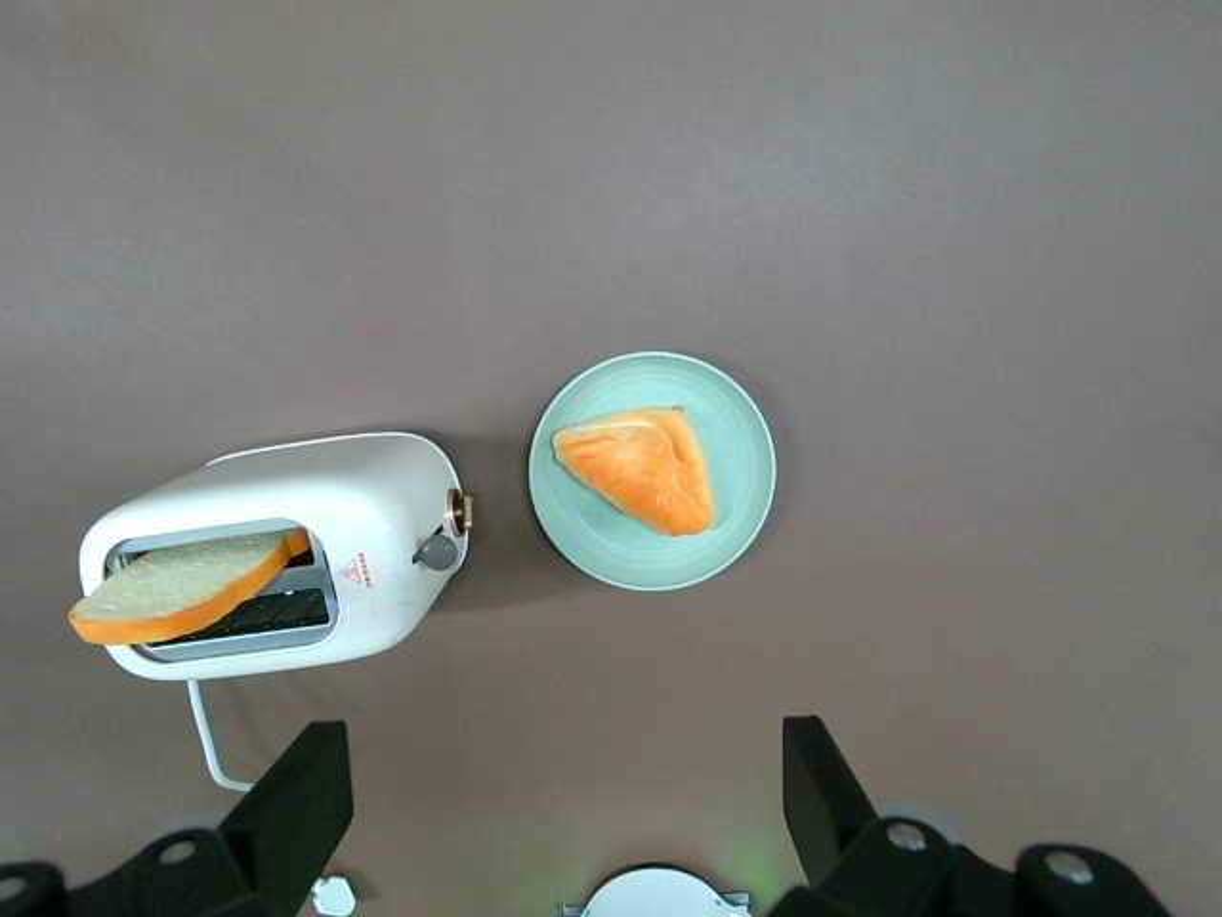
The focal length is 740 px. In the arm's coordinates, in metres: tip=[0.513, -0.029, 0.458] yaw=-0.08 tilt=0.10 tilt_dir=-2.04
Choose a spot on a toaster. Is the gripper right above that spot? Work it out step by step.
Toaster: at (363, 516)
Where the gripper would land: (631, 401)
Gap right in the picture ~ -0.167 m
Gap up in the picture ~ -0.048 m
Picture right, in the arm's axes = (cos(yaw), sin(yaw)) = (cos(-0.08), sin(-0.08)) = (0.997, -0.080)
Picture up, in the arm's axes = (-sin(yaw), cos(yaw)) = (0.080, 0.997)
Move = gap right * picture right + gap up * picture up = -0.167 * (0.997, -0.080) + (-0.048) * (0.080, 0.997) = (-0.170, -0.034) m
Goal = tip + move = (0.513, -0.029) + (-0.170, -0.034) = (0.343, -0.063) m
Length of the move = sqrt((-0.170)**2 + (-0.034)**2) = 0.173 m
Lined up (within 0.02 m)? 0.173 >= 0.02, so no
